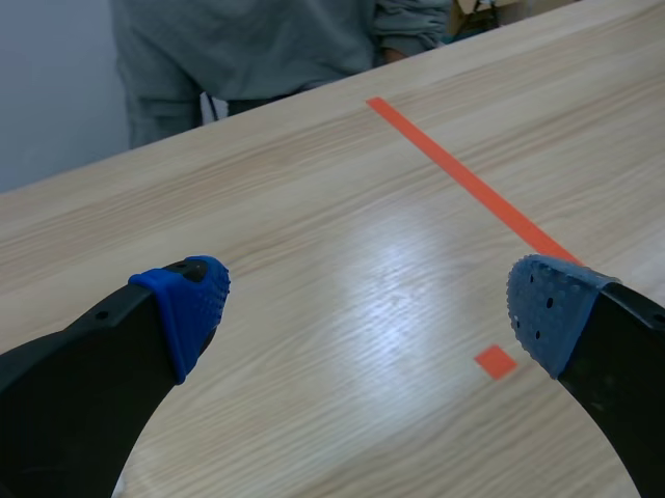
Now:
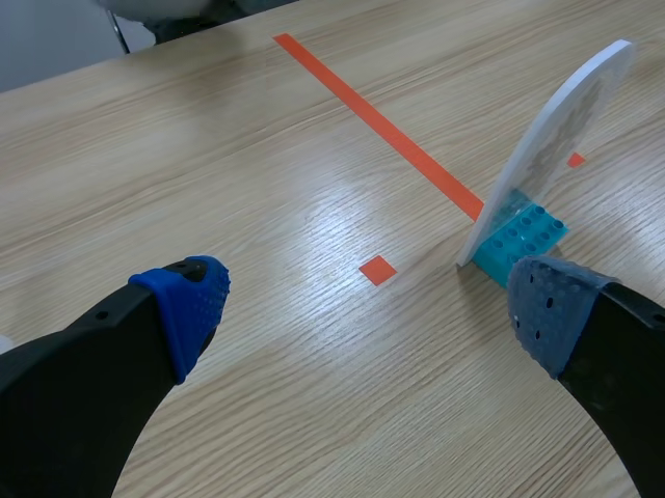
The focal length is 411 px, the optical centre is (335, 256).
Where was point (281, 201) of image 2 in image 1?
[382, 277]
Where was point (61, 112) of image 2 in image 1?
[162, 175]
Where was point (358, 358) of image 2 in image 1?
[481, 472]
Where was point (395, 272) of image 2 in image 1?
[515, 365]
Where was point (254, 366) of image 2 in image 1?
[360, 472]
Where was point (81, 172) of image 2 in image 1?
[178, 237]
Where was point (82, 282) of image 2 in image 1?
hidden
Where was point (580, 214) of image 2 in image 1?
out of view
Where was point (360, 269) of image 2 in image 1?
[474, 359]
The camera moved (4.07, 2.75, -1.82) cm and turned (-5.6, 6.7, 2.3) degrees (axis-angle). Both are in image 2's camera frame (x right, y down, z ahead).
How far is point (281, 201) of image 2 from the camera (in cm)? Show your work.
Match in image 1: (382, 277)
Lens distortion: small
With the camera's turn undone = (382, 277) rotated by (5.6, -6.7, -2.3) degrees = (334, 236)
Disparity in x = 334 - 281 = 53 px
Pixels from centre = 334 - 335 = -1 px
Depth = (focal length * move right - pixels from centre * move ahead) / disparity = (411 * 4.07 - (-1) * (-1.82)) / 53 = (1672.77 - 1.82) / 53 = 1670.95 / 53 = 31.5 cm
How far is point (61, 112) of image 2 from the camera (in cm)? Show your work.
Match in image 1: (162, 175)
Lens distortion: small
With the camera's turn undone = (162, 175) rotated by (5.6, -6.7, -2.3) degrees = (93, 135)
Disparity in x = 93 - 61 = 32 px
Pixels from centre = 93 - 335 = -242 px
Depth = (focal length * move right - pixels from centre * move ahead) / disparity = (411 * 4.07 - (-242) * (-1.82)) / 32 = (1672.77 - 440.44) / 32 = 1232.33 / 32 = 38.5 cm
